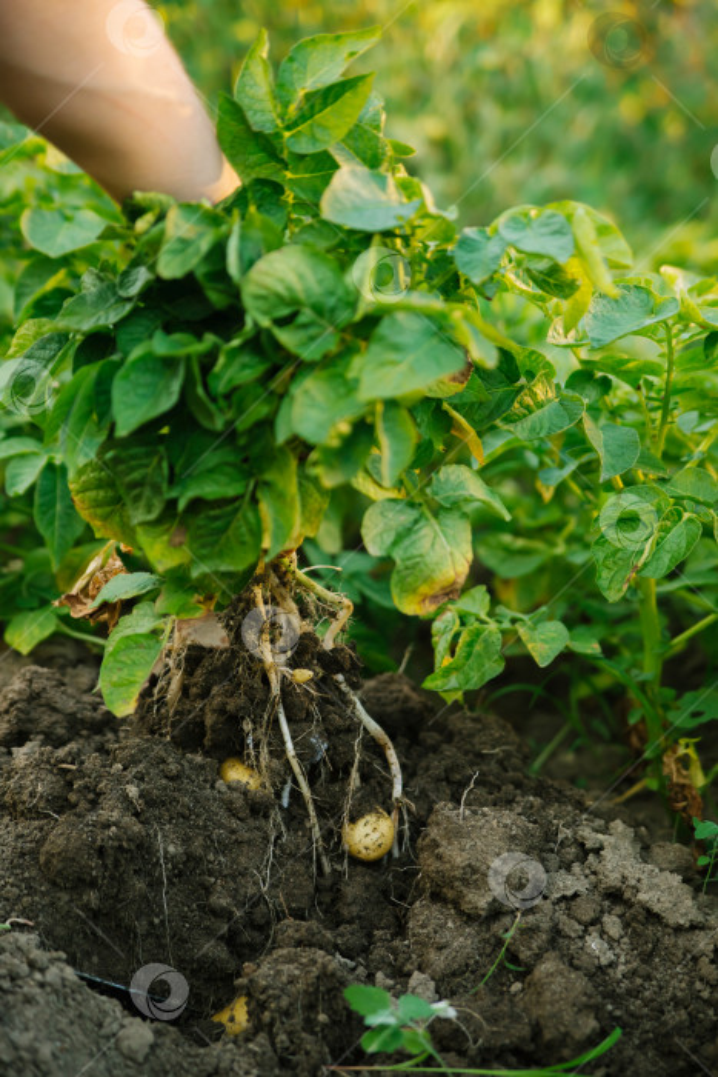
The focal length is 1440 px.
From the look of it, the white root strand near <289, 745> is 988mm from the camera.
The green plant stalk near <651, 651> lies at roughly 1079mm from the camera.
The spot at <168, 888> appears at a camera distance of 932mm.
The green potato leaf near <406, 356> lies at roughly 777mm from the camera.
The spot at <252, 922> appears at a camera distance of 941mm.
Measured from the camera, the spot at <172, 99> is 873mm away.
